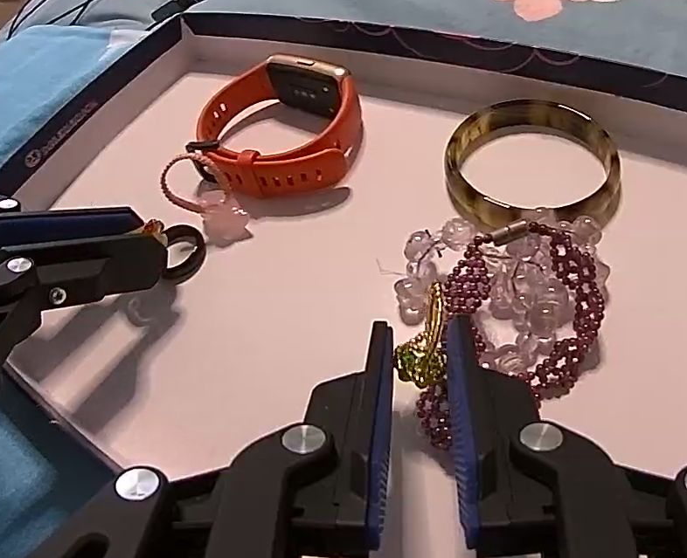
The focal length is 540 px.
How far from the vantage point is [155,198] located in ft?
0.693

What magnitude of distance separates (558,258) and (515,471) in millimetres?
76

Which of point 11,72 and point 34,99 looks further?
point 11,72

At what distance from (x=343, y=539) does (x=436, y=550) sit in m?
0.056

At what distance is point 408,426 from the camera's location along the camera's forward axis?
0.136m

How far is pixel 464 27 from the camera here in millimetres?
358

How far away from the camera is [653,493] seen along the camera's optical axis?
7.0cm

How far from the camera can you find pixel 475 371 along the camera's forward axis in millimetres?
101

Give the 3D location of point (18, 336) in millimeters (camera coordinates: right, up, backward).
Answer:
(-82, -17, -118)

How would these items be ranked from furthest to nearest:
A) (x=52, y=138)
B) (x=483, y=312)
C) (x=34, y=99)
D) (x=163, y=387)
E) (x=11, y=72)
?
1. (x=11, y=72)
2. (x=34, y=99)
3. (x=52, y=138)
4. (x=163, y=387)
5. (x=483, y=312)

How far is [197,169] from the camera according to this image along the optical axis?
0.207 metres

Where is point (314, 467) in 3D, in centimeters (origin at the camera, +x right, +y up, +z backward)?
(-0.5, -2.9, -8.0)

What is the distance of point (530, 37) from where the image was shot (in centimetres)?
33.9

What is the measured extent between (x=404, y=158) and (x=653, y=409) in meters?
0.123

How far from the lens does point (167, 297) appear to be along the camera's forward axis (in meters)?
0.179

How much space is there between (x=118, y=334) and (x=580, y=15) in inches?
14.65

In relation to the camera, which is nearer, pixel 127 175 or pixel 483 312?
pixel 483 312

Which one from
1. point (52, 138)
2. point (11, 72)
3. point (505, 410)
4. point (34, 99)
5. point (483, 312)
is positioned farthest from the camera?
point (11, 72)

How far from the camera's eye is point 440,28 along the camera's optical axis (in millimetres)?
364

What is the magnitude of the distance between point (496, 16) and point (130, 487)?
1.278 feet

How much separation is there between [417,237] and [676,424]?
92 mm

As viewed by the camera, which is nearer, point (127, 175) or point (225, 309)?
point (225, 309)

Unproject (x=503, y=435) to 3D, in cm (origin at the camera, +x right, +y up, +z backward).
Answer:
(2.6, -2.7, -8.5)
